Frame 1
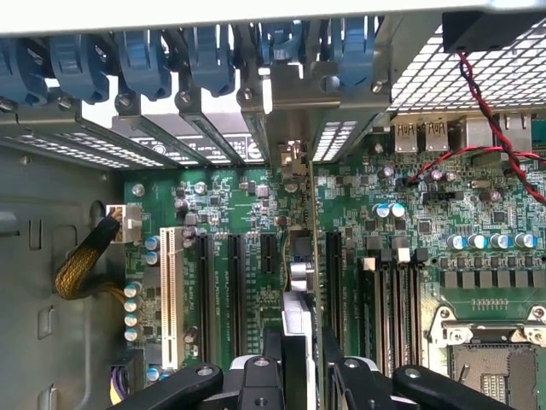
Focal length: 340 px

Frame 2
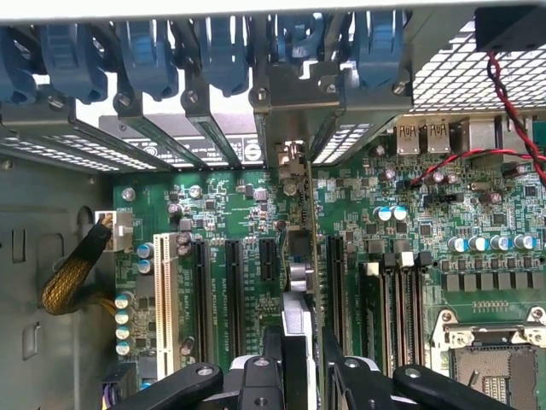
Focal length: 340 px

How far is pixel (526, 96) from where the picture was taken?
15.7 centimetres

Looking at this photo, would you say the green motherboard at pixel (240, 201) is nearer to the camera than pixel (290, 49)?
no

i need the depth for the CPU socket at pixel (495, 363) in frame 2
20.3 centimetres

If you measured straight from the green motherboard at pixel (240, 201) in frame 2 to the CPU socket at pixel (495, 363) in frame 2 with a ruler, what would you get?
18.5 centimetres

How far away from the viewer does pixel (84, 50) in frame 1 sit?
9.6 centimetres

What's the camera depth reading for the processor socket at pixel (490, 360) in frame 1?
20.3 centimetres

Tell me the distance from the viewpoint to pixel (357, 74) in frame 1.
9.6 centimetres

